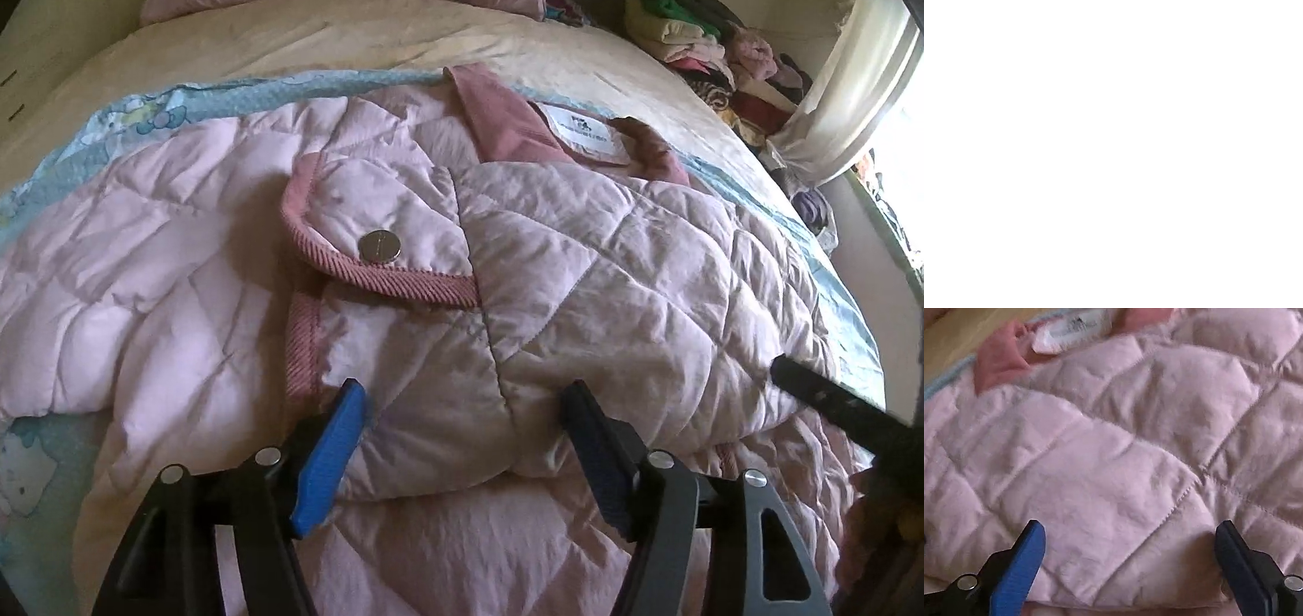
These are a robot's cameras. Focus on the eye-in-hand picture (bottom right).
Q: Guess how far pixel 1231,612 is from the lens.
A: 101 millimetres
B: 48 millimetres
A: A
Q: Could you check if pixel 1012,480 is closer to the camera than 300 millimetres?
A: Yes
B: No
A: A
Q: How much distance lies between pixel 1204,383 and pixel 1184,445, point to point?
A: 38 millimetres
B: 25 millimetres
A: A
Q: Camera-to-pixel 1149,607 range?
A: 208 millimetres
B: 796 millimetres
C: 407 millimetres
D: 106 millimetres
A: D
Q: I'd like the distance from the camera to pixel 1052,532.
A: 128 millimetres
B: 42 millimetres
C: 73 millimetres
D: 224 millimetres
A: A
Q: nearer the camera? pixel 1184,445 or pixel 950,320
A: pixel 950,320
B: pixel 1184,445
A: B
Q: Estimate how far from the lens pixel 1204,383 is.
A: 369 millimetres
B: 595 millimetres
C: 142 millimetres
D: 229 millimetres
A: C
